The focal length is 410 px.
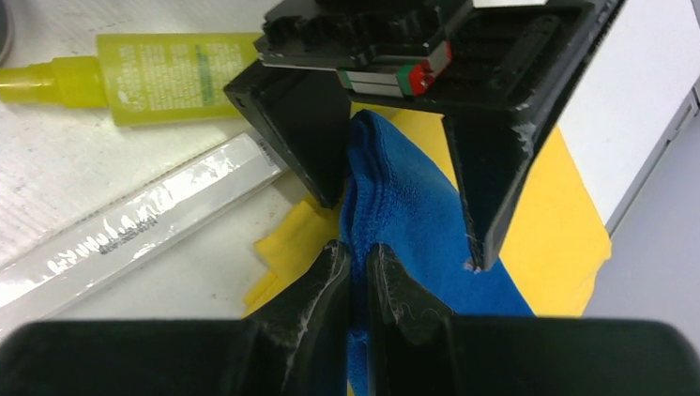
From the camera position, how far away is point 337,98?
20.5 cm

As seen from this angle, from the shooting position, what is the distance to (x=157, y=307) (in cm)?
23.1

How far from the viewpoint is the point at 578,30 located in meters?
0.110

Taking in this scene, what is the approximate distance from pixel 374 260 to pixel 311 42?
77mm

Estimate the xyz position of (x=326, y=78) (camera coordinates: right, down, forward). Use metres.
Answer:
(-0.011, -0.057, 0.196)

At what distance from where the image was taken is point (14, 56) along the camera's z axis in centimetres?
19.3

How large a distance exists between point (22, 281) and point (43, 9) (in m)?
0.126

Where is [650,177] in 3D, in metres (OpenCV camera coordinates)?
(0.376, -0.025, 0.490)

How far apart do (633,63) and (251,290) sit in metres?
0.433

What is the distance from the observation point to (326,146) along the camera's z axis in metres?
0.207

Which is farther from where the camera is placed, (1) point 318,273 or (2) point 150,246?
(2) point 150,246

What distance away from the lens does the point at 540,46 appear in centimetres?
11.0

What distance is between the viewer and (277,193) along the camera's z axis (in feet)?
0.839

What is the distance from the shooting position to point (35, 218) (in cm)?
20.2

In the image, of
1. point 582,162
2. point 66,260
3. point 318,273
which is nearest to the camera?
point 318,273

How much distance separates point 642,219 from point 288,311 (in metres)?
0.523

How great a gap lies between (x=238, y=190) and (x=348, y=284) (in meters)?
0.113

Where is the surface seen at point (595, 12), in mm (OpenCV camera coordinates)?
(72, -54, 116)

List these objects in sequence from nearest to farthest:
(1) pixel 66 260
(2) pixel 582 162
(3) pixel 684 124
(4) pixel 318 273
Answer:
(4) pixel 318 273 < (1) pixel 66 260 < (2) pixel 582 162 < (3) pixel 684 124

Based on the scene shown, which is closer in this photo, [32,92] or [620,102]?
[32,92]

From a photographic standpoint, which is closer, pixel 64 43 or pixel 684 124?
pixel 64 43

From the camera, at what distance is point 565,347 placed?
0.102 feet

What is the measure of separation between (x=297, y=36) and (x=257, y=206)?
0.127 meters
